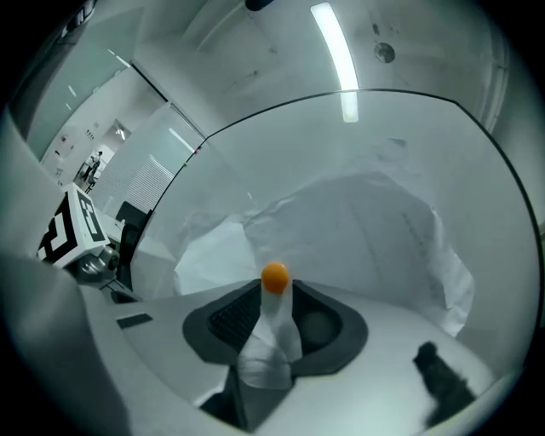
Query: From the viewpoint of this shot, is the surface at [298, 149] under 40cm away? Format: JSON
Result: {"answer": true}
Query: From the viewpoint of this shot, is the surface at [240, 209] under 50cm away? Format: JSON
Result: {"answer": true}
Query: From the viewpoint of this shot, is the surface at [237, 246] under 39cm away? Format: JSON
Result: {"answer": true}
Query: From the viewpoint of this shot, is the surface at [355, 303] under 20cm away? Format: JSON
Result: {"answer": true}
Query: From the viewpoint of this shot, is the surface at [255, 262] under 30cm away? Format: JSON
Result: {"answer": true}
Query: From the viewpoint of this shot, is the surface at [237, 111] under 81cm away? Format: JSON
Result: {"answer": false}
